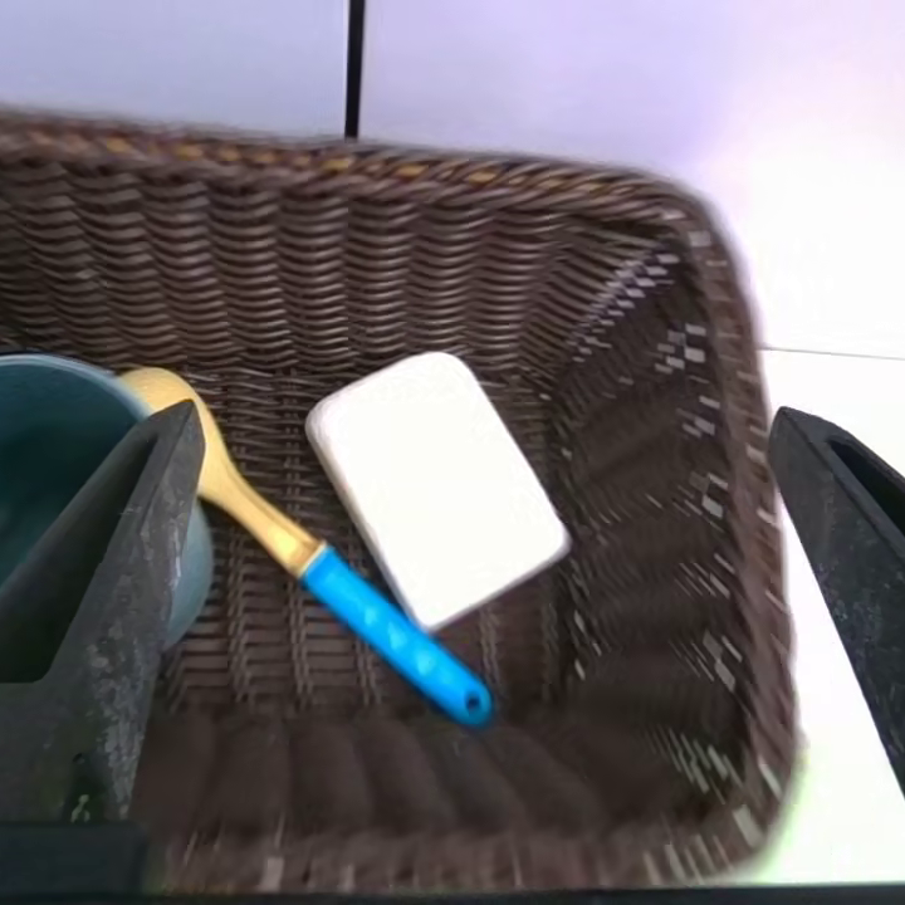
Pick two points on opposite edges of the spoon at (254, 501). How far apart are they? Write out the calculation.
Real size: about 18.0 cm
Endpoints: (128, 372), (474, 724)
Apparent size = sqrt((474 - 128)^2 + (724 - 372)^2) = 494 px
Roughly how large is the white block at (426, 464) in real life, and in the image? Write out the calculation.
Real size: about 8.8 cm
Endpoints: (375, 373), (498, 593)
Apparent size = sqrt((498 - 375)^2 + (593 - 373)^2) = 252 px
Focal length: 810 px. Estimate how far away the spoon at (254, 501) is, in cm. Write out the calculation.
Depth = focal length * real size / apparent size = 810 * 18.0 / 494 = 29.5 cm
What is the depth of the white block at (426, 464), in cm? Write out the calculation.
Depth = focal length * real size / apparent size = 810 * 8.8 / 252 = 28.3 cm
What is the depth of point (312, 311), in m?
0.29
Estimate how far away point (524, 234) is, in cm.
25.6
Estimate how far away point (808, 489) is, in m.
0.12
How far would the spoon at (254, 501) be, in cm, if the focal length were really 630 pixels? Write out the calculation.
Depth = focal length * real size / apparent size = 630 * 18.0 / 494 = 23.0 cm
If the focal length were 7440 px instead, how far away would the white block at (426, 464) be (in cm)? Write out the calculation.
Depth = focal length * real size / apparent size = 7440 * 8.8 / 252 = 259.8 cm
